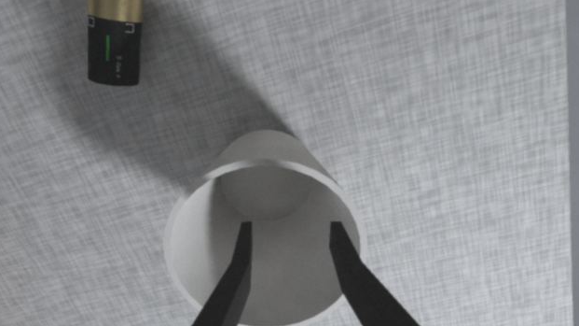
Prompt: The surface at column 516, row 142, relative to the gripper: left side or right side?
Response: right

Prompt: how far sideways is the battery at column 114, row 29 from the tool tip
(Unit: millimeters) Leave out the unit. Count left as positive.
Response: 83

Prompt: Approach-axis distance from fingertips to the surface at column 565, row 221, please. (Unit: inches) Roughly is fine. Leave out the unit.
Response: 4

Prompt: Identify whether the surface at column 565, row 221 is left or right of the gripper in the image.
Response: right

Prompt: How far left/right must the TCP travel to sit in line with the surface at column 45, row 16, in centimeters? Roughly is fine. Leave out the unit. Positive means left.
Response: 13

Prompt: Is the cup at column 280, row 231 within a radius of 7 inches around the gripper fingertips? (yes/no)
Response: yes

